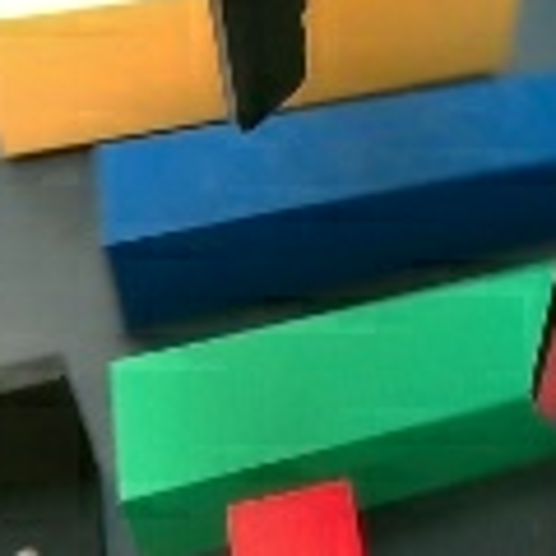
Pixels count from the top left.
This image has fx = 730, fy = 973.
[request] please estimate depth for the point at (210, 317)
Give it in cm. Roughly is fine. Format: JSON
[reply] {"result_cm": 28}
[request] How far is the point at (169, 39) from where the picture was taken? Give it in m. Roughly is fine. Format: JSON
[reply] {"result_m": 0.30}
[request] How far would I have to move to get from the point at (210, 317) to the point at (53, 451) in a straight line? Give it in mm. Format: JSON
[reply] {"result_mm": 73}
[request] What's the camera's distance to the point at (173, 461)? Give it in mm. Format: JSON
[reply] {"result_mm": 211}
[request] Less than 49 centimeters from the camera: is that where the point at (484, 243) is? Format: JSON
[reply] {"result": true}
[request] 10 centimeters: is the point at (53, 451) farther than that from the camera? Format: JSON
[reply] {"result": true}
